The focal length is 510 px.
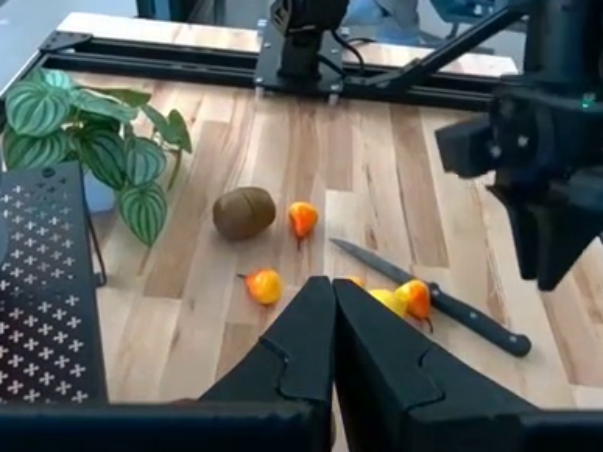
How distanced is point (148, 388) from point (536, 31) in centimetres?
39.0

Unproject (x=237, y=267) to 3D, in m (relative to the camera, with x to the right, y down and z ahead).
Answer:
(-0.065, 0.041, 0.506)

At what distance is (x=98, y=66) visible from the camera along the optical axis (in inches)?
28.37

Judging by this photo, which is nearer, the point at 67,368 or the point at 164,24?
the point at 67,368

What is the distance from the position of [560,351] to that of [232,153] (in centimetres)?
41.6

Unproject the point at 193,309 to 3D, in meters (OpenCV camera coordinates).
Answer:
(-0.100, 0.077, 0.467)

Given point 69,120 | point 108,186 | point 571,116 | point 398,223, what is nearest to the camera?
point 571,116

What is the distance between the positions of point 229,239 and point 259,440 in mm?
497

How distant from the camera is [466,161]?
34.3 cm

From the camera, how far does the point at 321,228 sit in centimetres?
55.4

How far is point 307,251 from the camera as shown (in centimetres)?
52.9

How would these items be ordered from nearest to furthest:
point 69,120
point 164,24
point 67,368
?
point 67,368 → point 69,120 → point 164,24

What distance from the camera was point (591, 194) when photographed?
0.292 meters

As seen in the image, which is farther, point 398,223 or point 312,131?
point 312,131

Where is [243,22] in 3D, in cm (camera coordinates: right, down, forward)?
(-28.0, -98.1, 241.4)

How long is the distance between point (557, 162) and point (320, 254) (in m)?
0.266

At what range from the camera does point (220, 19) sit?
2.374 meters

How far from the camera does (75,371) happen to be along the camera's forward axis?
0.271 meters

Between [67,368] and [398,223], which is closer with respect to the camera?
[67,368]

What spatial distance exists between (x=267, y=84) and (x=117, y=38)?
268mm

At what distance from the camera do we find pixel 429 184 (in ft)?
2.044

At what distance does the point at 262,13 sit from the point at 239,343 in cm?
236.2

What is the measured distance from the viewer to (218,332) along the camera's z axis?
45.3 centimetres
